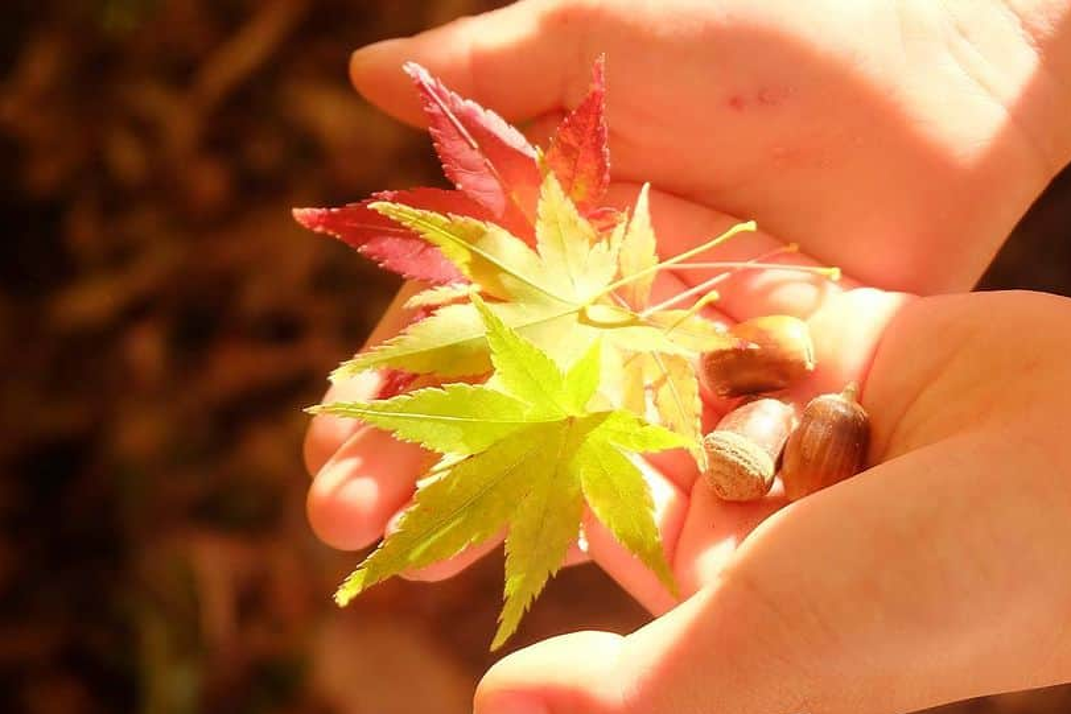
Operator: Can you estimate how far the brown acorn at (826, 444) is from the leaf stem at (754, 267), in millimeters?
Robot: 43
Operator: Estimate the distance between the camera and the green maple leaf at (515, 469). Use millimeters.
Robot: 250
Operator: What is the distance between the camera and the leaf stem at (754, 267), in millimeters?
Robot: 295
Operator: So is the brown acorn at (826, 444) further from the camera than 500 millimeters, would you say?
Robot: No.
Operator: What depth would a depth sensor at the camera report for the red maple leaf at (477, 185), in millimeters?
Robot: 268
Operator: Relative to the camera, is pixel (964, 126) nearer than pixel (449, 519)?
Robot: No.
